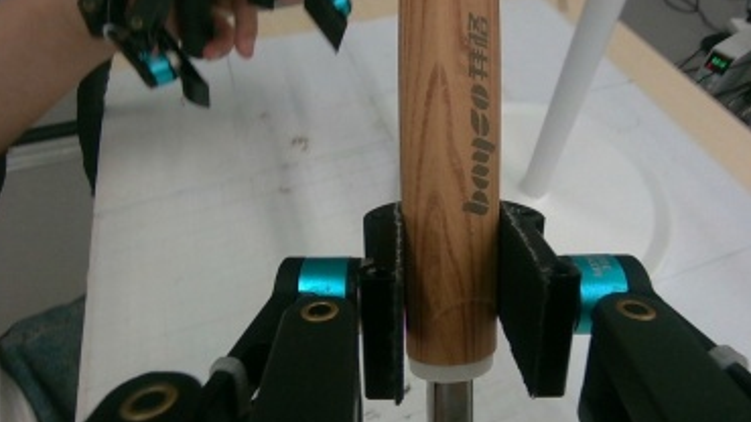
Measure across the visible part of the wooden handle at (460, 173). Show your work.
True span ~ 2.0 cm
Edge pixels: (402, 173), (498, 173)
Span in the image = 498 - 402 = 96 px
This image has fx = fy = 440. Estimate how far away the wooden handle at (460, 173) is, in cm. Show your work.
Distance from the camera = focal length * true span / span in the image = 440 * 2.0 / 96 = 9.2 cm
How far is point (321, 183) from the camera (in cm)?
36.2
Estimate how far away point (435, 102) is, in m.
0.090
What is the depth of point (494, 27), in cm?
9.2
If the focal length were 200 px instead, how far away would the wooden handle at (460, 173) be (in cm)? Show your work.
Distance from the camera = focal length * true span / span in the image = 200 * 2.0 / 96 = 4.2 cm
